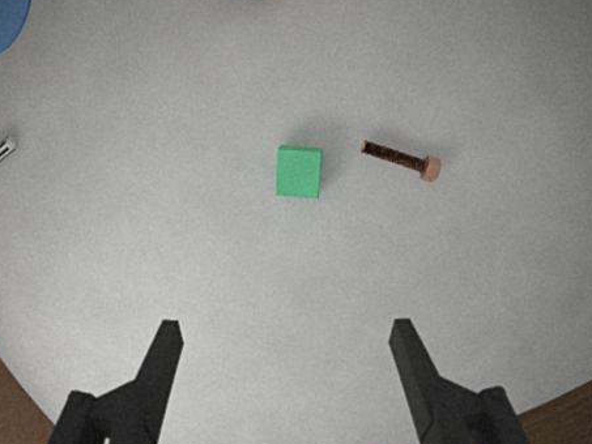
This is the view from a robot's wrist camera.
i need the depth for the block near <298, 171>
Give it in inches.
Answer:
9.0 in, roughly.
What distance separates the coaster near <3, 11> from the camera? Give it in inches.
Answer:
About 8.3 in.
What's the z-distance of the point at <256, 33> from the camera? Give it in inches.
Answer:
About 8.7 in.
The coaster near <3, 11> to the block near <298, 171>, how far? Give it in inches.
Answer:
Estimated: 13.4 in.
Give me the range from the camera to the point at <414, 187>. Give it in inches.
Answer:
That's 9.6 in.
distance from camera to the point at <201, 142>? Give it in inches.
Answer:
9.8 in or so.
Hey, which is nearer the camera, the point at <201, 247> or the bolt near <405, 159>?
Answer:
The closer one is the bolt near <405, 159>.
